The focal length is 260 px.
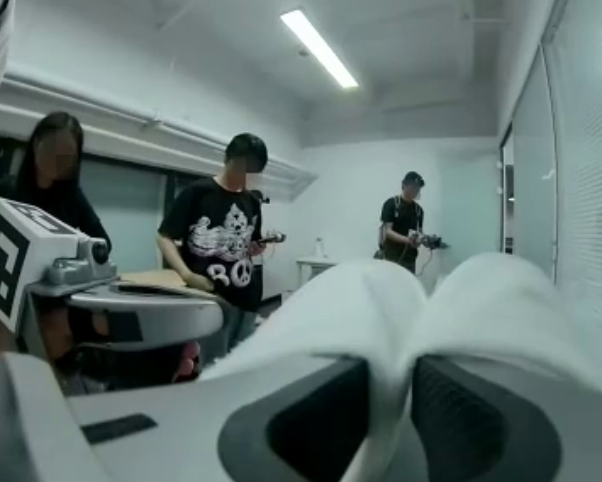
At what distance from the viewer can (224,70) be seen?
283.7cm

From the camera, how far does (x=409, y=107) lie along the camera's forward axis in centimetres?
291.7

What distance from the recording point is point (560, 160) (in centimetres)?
71.8

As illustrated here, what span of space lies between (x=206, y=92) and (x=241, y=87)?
1.665 feet

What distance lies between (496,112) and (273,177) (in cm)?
309.9

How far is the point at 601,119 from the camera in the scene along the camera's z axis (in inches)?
15.12

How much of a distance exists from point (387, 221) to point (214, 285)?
154.6cm

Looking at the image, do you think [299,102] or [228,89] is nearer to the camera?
[228,89]

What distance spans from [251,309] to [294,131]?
3.220m

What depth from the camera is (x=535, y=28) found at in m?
0.735

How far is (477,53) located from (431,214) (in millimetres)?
2007

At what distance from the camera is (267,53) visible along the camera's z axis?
279.0 cm

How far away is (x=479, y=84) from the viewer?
2.319 meters

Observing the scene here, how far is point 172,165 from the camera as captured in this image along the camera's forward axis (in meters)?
2.724

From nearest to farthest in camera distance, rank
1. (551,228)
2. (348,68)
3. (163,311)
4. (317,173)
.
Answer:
(163,311) → (551,228) → (348,68) → (317,173)

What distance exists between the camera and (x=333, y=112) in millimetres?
3662

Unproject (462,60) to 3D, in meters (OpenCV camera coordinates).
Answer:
(1.603, -2.016, 2.018)

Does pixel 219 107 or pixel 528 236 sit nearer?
pixel 528 236

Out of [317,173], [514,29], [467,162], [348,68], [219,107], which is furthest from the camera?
[317,173]

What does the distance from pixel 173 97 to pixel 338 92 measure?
219.7 cm

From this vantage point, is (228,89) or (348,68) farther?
(228,89)

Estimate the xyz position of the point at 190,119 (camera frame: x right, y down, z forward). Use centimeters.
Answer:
(-125.6, -126.2, 271.5)

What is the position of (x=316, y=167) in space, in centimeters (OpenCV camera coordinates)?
(19.6, -110.8, 384.0)
